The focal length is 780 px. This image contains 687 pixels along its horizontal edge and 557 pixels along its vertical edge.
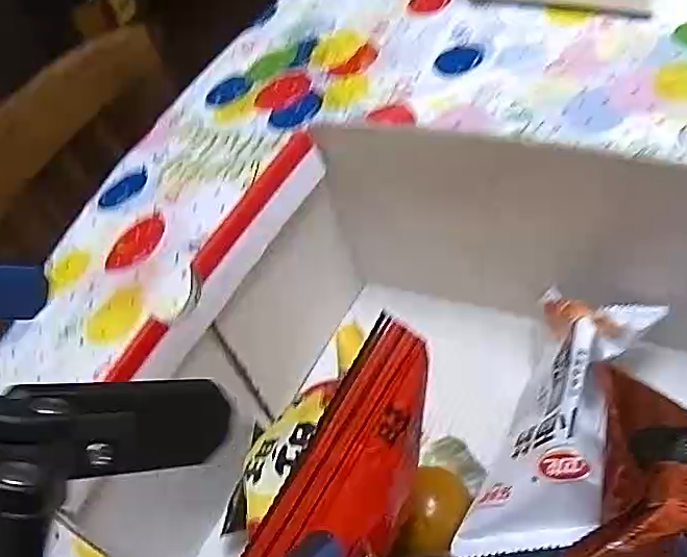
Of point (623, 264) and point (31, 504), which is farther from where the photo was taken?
point (623, 264)

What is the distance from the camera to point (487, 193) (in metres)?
0.338

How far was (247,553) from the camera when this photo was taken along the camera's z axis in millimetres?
230

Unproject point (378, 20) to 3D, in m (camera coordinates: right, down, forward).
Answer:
(0.024, -0.224, 0.652)

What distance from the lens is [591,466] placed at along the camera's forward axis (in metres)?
0.260

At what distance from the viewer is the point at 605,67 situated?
1.691 feet

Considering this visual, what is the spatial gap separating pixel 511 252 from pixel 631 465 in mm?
147

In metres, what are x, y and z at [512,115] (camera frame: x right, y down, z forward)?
(0.109, -0.110, 0.505)

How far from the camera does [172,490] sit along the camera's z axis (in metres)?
0.330

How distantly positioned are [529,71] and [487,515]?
1.180 ft

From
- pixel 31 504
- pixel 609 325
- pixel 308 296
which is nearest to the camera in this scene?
pixel 31 504

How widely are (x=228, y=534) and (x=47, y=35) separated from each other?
89.33 inches

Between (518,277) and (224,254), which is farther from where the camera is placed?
(518,277)

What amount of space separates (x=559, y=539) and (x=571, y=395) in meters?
0.054

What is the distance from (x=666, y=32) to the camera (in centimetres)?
52.5

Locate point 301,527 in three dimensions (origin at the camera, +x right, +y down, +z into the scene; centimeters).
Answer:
(-1.4, 7.5, 23.2)

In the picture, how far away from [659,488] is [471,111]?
35.5 cm

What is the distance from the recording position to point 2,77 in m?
2.398

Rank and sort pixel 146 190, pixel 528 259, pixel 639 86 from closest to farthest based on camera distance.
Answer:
pixel 528 259, pixel 639 86, pixel 146 190

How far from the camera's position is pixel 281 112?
590mm

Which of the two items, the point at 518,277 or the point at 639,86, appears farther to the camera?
the point at 639,86

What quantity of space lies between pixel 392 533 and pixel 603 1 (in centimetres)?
45.9

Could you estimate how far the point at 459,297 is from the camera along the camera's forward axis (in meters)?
0.399
